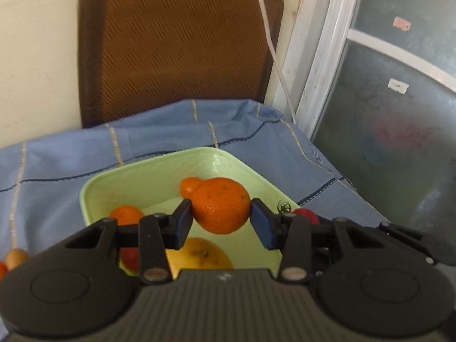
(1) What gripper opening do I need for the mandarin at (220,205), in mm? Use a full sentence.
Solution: The mandarin at (220,205) is roughly 36mm across.
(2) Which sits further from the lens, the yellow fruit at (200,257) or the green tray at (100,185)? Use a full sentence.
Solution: Of the green tray at (100,185) and the yellow fruit at (200,257), the more distant from the viewpoint is the green tray.
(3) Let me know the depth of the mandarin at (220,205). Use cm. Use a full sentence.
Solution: The range from the camera to the mandarin at (220,205) is 13.6cm.
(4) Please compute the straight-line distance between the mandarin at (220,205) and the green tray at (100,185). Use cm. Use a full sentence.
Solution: The distance of the mandarin at (220,205) from the green tray at (100,185) is about 13.2cm.
